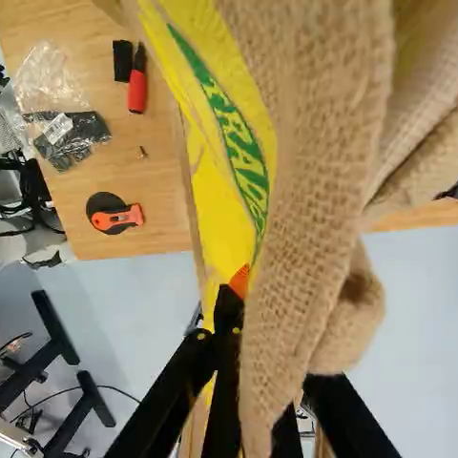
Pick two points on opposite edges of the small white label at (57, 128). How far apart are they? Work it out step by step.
Physical size ≈ 5.8 cm
Edges: (47, 139), (69, 117)
Apparent size = √((69 - 47)² + (139 - 117)²) = 31 px
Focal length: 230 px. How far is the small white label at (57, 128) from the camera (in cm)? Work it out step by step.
Distance from the camera = focal length × physical size / apparent size = 230 × 5.8 / 31 = 43.0 cm
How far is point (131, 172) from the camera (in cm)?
44.3
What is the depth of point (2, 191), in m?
0.689
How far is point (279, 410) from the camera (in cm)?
8.4
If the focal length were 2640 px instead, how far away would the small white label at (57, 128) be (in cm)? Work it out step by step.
Distance from the camera = focal length × physical size / apparent size = 2640 × 5.8 / 31 = 493.9 cm
